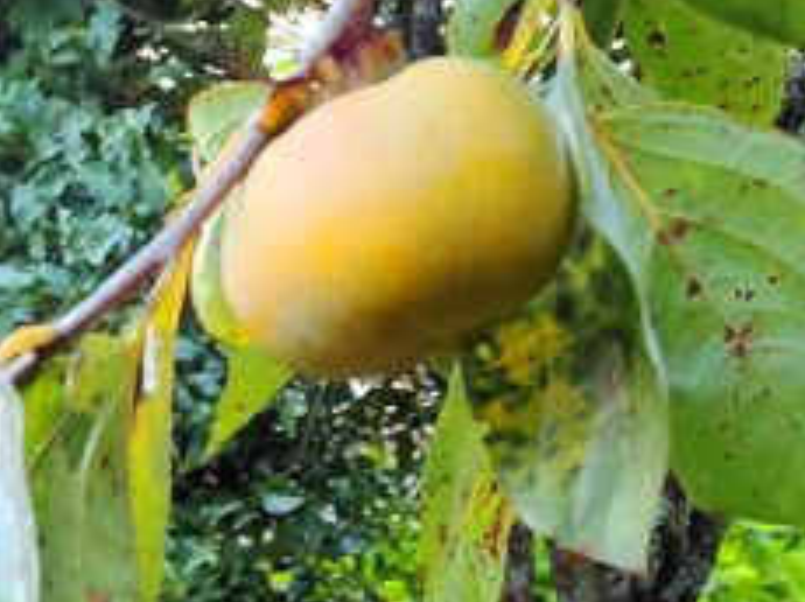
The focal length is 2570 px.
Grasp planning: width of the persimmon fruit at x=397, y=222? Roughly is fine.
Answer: 8 cm
